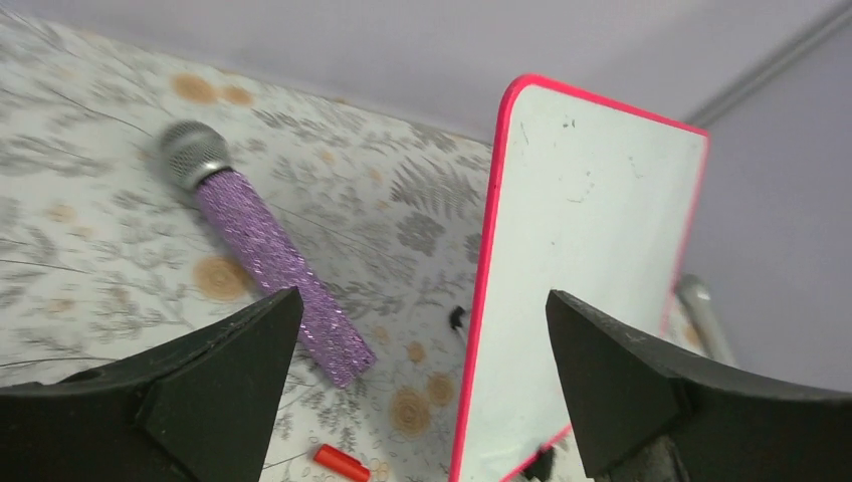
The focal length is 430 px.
lateral offset of the red marker at (330, 457) from the gripper fingers? Report lengths in inches. Return JSON. Use signs: + is right.
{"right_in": -2.5}
